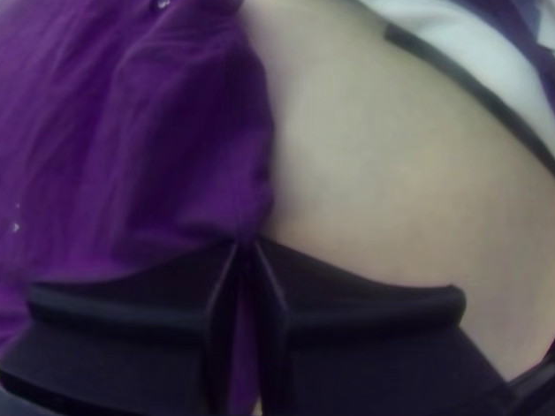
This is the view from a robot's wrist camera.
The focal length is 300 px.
Identify whichever of pixel (433, 247) and pixel (125, 24) lies farther from the camera.
=> pixel (125, 24)
Distance of pixel (117, 109) from the lens, in millimeters?
=> 131 mm
From this vantage point, how far off is pixel (220, 142), in millimeters?
=> 124 mm
